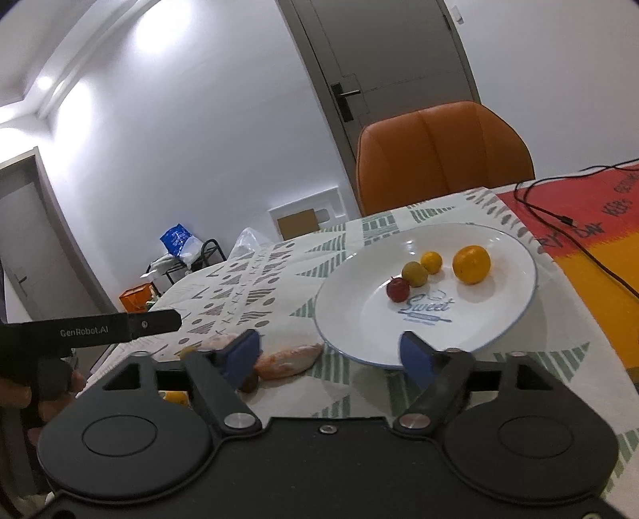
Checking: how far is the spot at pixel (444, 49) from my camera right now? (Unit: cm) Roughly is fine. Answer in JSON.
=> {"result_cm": 124}
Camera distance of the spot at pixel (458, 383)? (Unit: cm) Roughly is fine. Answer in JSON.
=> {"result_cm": 7}
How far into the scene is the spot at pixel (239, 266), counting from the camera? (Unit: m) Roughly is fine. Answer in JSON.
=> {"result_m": 0.56}
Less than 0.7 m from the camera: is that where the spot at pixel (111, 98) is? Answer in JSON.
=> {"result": false}
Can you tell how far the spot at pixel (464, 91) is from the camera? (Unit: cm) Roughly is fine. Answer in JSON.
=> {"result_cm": 133}
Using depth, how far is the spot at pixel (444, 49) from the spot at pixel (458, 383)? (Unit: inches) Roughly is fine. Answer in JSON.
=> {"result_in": 70}
